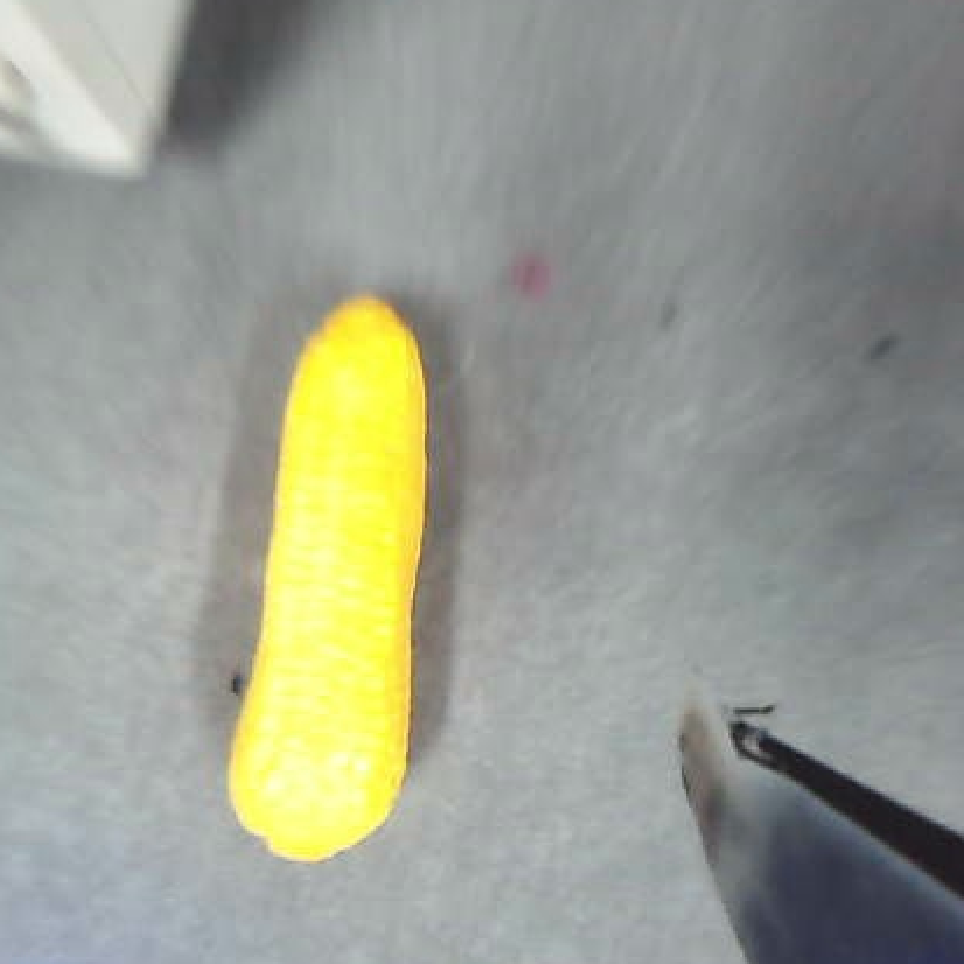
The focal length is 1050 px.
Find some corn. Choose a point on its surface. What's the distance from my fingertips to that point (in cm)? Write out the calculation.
Where the fingertips would meet: at (327, 726), depth ≈ 13.4 cm
Corn: at (334, 580), depth ≈ 25.0 cm
Ahead = object depth − fingertip depth = 25.0 − 13.4 = 11.6 cm
Right of the fingertips ≈ 0.2 cm
Down from the fingertips ≈ -1.3 cm
Straight-line distance = √(ahead² + right² + down²) = √(11.6² + 0.2² + (-1.3)²) = 11.7 cm
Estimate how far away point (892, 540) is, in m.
0.269
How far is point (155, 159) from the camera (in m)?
0.293
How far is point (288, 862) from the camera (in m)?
0.281
